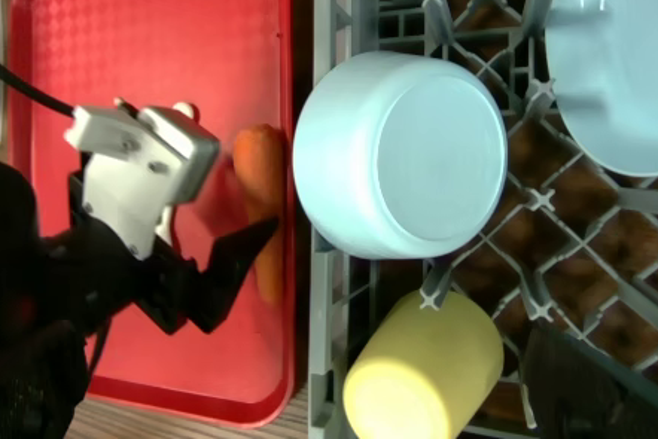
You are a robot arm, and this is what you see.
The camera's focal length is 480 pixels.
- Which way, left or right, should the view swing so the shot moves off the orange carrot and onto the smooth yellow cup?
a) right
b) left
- a
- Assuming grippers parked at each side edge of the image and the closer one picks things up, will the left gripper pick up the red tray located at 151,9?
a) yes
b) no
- a
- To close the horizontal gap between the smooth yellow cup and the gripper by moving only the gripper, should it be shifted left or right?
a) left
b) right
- b
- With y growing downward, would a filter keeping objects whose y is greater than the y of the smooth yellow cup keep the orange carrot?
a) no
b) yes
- a
